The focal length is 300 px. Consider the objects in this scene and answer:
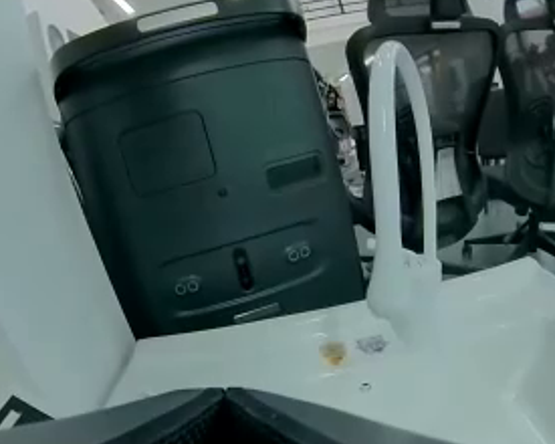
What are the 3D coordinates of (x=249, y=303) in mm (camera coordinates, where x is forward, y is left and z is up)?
(592, 54, -164)

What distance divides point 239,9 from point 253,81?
0.127m

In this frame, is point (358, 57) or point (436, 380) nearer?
point (436, 380)

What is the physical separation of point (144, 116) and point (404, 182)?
81.3 cm

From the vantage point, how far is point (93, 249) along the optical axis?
0.447m

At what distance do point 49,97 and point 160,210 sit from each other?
0.308 m

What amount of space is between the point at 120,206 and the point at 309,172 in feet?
1.188

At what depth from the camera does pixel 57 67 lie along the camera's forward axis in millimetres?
384

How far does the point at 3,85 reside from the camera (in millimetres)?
291

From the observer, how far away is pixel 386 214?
0.180m

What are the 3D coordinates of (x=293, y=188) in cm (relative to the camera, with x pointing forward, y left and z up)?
(58.0, -3.1, 6.3)

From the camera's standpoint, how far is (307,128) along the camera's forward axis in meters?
0.574

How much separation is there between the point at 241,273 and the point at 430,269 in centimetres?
33.9

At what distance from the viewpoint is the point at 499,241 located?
1.426 meters

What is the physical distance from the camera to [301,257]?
2.002 ft

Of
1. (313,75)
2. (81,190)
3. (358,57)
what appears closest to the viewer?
(81,190)

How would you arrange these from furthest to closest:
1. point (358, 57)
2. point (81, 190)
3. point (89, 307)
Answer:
point (358, 57) → point (81, 190) → point (89, 307)

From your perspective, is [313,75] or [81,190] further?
[313,75]

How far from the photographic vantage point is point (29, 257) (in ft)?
0.984

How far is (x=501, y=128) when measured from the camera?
3.241ft

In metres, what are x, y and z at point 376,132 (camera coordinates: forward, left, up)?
(0.177, -0.059, 0.053)

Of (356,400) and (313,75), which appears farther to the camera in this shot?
(313,75)

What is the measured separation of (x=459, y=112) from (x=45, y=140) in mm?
1058
